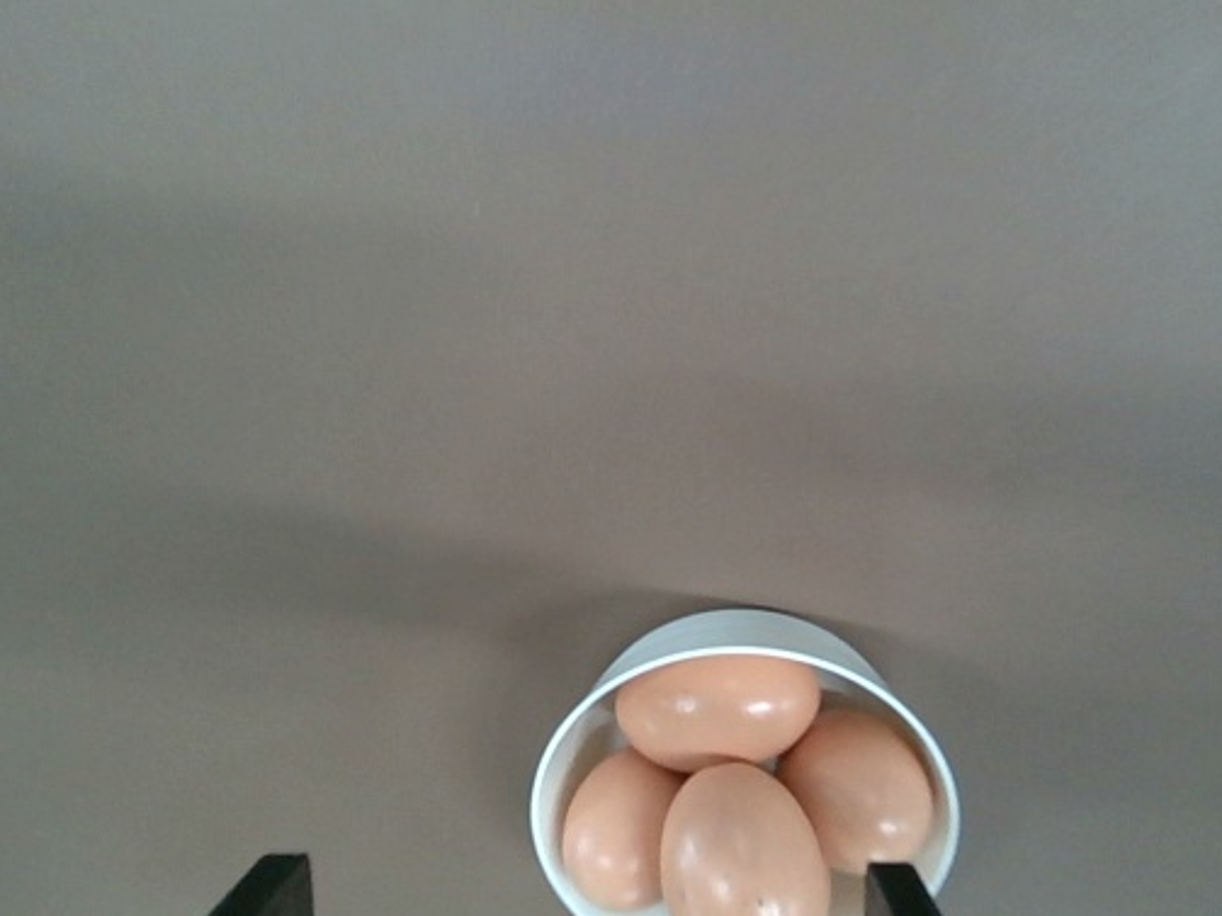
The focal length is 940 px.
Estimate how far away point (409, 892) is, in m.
0.337
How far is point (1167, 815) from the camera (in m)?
0.300
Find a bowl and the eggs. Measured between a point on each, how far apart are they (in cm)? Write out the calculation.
Bowl: at (737, 630), depth ≈ 25.9 cm
Eggs: at (742, 871), depth ≈ 23.7 cm
Offset across the image ≈ 5.9 cm
Depth offset = 25.9 − 23.7 = 2.2 cm
Distance = √(offset across the image² + depth offset²) = √(5.9² + 2.2²) = 6.3 cm
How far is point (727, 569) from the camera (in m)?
0.278
